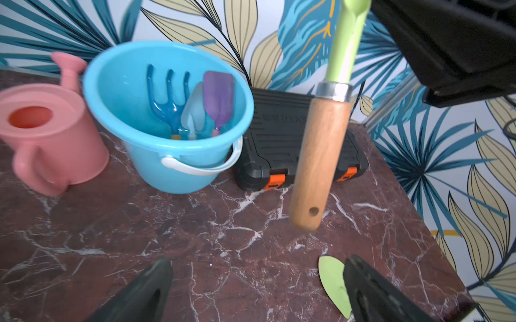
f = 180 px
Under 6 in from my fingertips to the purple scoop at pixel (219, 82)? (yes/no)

No.

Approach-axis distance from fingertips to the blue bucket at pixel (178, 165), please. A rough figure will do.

5 in.

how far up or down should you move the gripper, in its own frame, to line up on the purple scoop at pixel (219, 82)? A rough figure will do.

2 in up.

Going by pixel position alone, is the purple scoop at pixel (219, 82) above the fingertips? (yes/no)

Yes.

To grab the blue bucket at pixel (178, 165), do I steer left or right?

Left.

